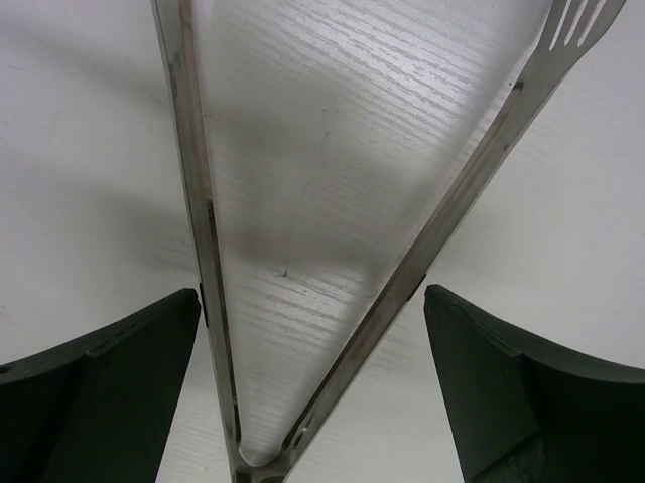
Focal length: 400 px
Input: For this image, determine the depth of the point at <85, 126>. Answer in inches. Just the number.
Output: 5.7
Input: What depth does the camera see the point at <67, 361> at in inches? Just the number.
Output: 3.2
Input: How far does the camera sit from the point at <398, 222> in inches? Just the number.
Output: 6.2
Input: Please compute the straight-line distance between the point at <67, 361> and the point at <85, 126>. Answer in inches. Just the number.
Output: 3.9
